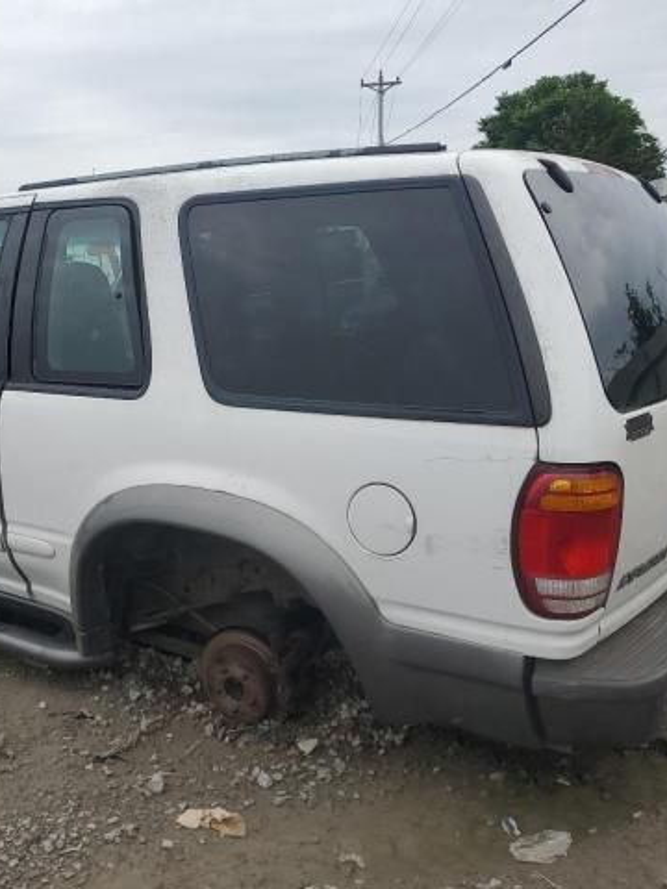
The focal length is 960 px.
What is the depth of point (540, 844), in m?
2.633
